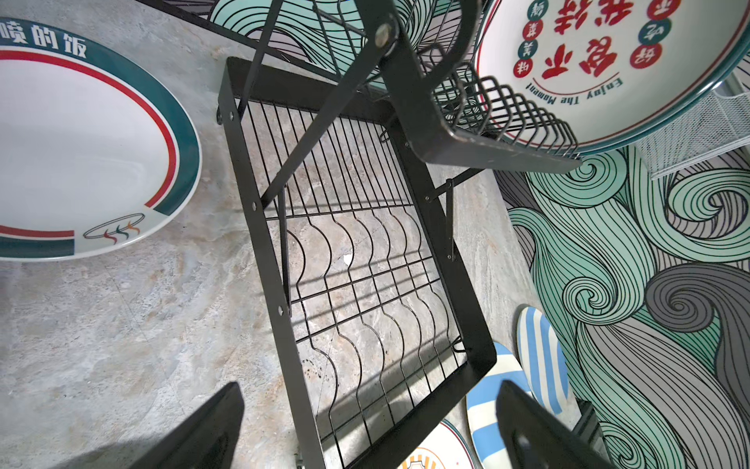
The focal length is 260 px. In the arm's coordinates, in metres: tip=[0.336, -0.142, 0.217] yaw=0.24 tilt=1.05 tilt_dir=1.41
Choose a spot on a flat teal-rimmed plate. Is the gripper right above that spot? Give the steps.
Flat teal-rimmed plate: at (81, 154)
Spot straight below the gripper: (247, 382)
Error right in the picture ~ -0.170 m
Error up in the picture ~ 0.165 m
Picture right, in the arm's axes = (cos(yaw), sin(yaw)) = (cos(0.24), sin(0.24)) = (0.971, 0.238)
Picture up, in the arm's axes = (-sin(yaw), cos(yaw)) = (-0.238, 0.971)
Move = error right * picture right + error up * picture up = -0.170 * (0.971, 0.238) + 0.165 * (-0.238, 0.971) = (-0.204, 0.120) m
New position = tip + move = (0.336, -0.142) + (-0.204, 0.120) = (0.132, -0.022) m
Distance to move = sqrt((-0.204)**2 + 0.120**2) = 0.237 m
Lined up (within 0.02 m)? 0.237 >= 0.02, so no
